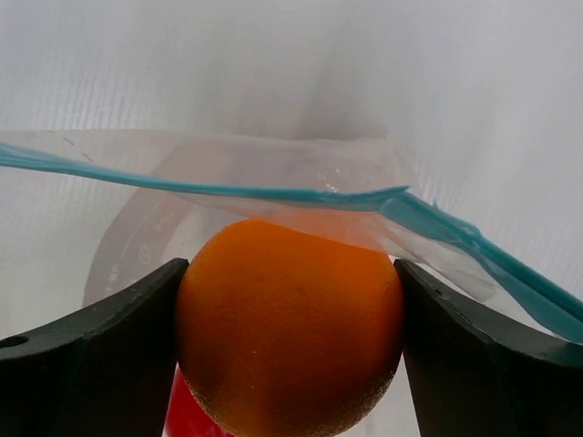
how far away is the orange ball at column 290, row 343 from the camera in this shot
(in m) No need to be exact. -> 0.10 meters.
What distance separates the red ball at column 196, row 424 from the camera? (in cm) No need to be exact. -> 18 centimeters.
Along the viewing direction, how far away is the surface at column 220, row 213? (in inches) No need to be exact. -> 9 inches.
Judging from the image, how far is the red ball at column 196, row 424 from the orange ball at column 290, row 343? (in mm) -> 112 millimeters.
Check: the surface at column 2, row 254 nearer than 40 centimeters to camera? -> Yes.
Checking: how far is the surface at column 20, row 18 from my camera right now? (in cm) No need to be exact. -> 21 centimeters.
